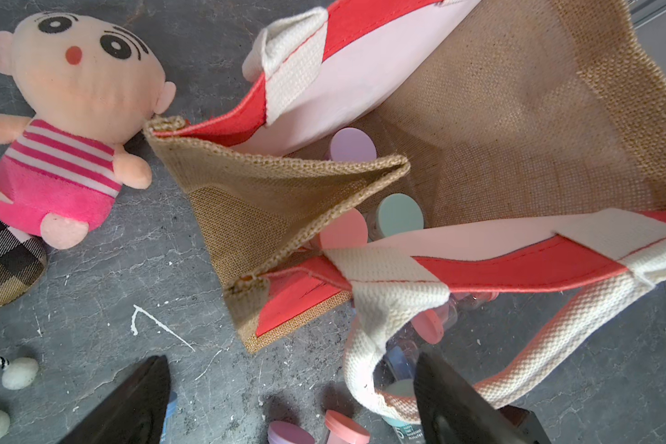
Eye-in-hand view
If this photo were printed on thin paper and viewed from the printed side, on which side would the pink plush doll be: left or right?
left
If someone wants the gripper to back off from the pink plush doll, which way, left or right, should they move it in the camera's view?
right
